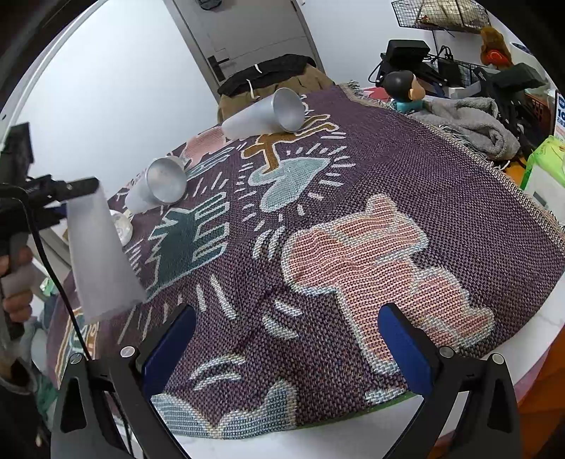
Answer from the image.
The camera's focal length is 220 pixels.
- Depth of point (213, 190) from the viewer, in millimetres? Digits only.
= 317
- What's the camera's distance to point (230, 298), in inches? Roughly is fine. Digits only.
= 7
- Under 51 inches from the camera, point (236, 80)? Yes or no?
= yes
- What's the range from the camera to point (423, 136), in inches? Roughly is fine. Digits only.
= 9
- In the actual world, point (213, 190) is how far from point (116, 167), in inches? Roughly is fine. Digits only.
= 78
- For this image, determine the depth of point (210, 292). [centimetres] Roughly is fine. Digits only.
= 19
